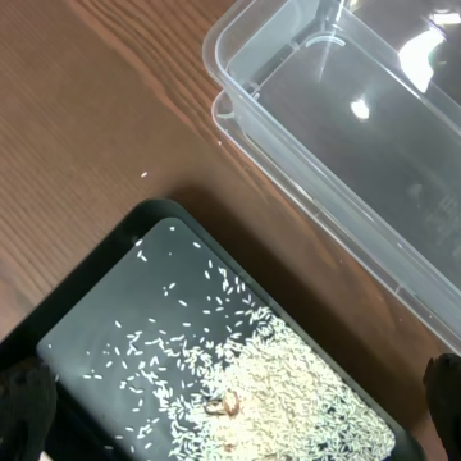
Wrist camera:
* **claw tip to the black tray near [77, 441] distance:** 28.0 centimeters
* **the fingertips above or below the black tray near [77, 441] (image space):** above
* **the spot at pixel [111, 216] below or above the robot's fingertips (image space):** above
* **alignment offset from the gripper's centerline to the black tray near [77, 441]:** left 12.0 centimeters; down 21.0 centimeters
